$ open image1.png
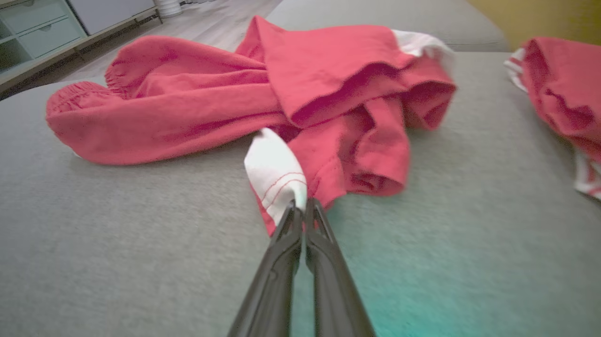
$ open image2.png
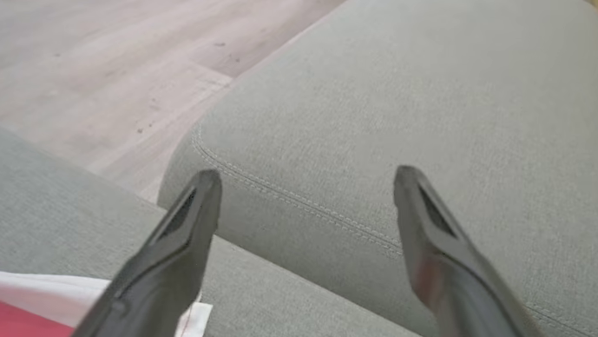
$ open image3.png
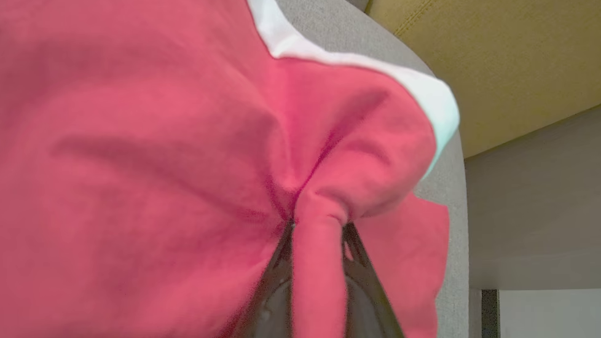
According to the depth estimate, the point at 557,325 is 0.56 m from the camera.
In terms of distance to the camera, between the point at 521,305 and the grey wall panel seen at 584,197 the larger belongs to the point at 521,305.
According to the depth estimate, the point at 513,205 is 0.46 m from the camera.
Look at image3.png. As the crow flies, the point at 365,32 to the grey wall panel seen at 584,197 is 0.37 m.
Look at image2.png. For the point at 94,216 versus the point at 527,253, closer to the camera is the point at 94,216.
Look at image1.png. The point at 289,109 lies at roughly 0.12 m from the camera.
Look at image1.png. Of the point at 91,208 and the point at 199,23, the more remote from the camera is the point at 199,23.
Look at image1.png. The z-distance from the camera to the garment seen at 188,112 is 0.15 m.
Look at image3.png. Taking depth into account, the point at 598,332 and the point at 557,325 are 0.07 m apart.
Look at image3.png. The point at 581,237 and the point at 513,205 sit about 0.10 m from each other.
